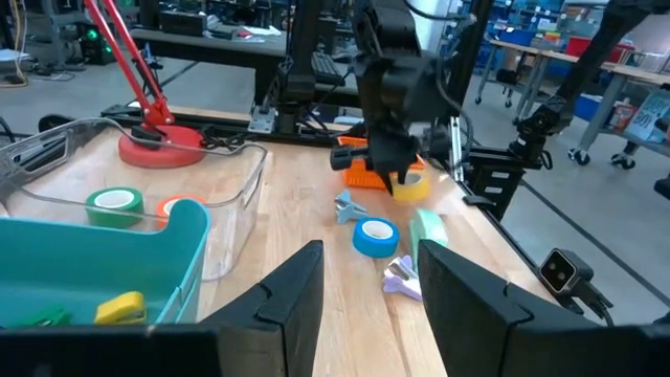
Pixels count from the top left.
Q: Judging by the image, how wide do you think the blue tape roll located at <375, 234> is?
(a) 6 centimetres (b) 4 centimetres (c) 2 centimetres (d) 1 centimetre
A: a
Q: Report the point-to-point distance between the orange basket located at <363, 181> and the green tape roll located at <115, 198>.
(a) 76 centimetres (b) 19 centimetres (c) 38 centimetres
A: c
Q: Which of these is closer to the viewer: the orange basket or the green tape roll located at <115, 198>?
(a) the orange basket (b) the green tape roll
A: b
